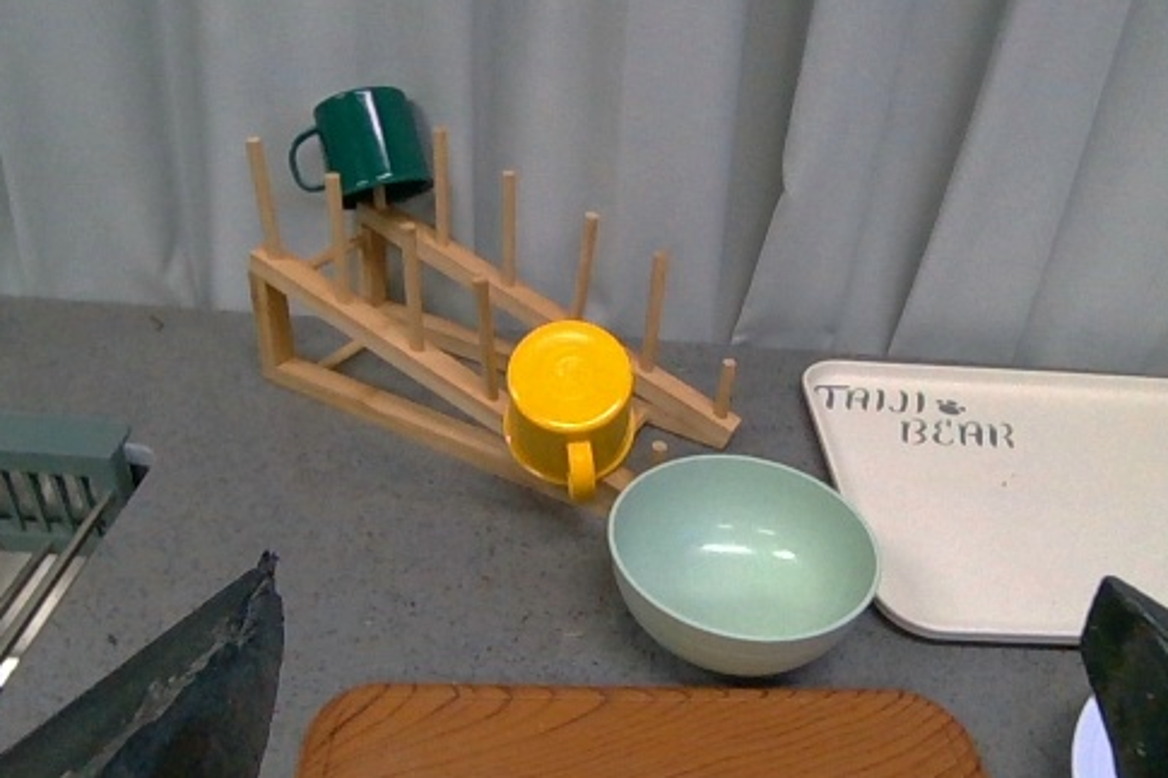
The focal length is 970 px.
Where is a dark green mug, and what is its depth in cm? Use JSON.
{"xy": [364, 126], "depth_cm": 65.7}
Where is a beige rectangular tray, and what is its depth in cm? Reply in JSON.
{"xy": [1007, 487], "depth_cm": 63.4}
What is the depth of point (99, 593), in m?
0.506
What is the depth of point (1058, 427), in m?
0.703
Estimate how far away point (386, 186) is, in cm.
67.8
